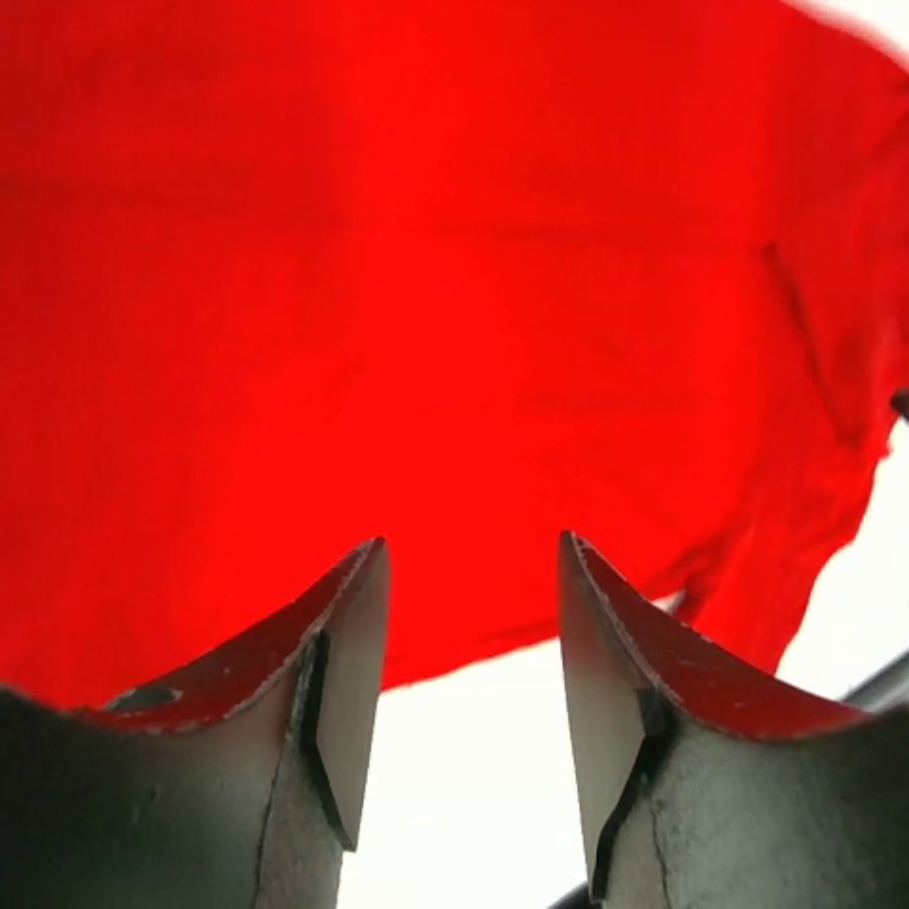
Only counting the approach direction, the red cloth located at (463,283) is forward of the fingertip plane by 17 cm.
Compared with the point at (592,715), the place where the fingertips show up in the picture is higher.
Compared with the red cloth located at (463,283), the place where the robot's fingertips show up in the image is lower.
